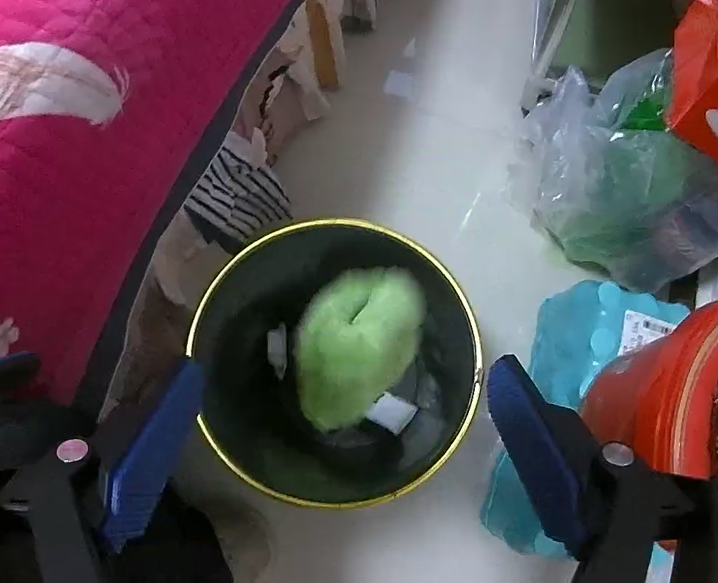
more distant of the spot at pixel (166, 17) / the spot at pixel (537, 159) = spot at pixel (537, 159)
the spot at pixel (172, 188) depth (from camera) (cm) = 38.8
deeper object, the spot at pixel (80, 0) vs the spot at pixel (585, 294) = spot at pixel (585, 294)
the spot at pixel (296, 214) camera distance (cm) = 64.2
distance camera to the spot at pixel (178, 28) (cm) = 27.7
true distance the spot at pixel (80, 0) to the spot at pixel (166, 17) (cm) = 7.3
